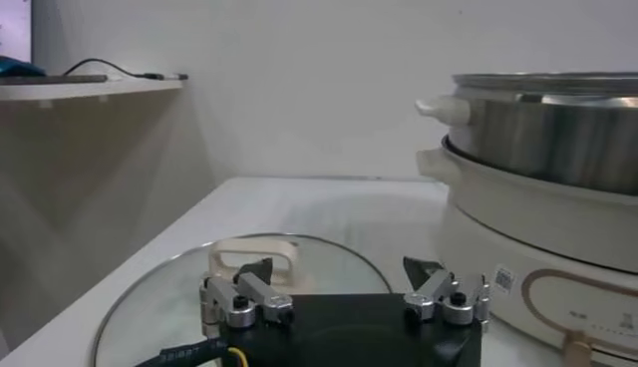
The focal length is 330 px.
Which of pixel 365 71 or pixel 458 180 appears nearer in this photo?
pixel 458 180

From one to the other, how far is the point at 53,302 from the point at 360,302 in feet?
3.890

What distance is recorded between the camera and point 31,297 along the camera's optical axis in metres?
0.974

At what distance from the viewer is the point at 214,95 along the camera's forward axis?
0.703 metres

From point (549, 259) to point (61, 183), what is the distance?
101.8 centimetres

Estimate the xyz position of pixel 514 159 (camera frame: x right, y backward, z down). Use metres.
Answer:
(0.153, -0.258, -0.022)

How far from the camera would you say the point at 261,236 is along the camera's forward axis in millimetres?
473

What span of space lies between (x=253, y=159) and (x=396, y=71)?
35.4 cm

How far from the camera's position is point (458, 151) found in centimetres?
32.4

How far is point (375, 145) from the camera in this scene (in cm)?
69.0

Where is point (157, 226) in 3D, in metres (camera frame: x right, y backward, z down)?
(-0.420, -0.829, 0.102)

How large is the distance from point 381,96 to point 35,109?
805 mm

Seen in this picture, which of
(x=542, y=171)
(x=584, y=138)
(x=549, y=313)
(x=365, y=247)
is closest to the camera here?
(x=584, y=138)

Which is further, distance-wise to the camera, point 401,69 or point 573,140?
point 401,69

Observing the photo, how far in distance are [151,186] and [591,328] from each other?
0.836m

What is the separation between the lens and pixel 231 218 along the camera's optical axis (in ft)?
1.766

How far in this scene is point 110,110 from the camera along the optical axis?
2.434ft

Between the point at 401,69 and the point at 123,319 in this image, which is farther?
the point at 401,69

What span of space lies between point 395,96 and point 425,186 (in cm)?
19.2

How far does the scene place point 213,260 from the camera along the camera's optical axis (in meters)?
0.326

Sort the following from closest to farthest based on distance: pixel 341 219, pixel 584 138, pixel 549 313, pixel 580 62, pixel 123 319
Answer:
pixel 584 138 → pixel 549 313 → pixel 123 319 → pixel 341 219 → pixel 580 62

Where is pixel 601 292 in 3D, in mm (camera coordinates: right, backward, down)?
(204, -236, 77)

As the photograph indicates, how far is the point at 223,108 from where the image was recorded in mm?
709
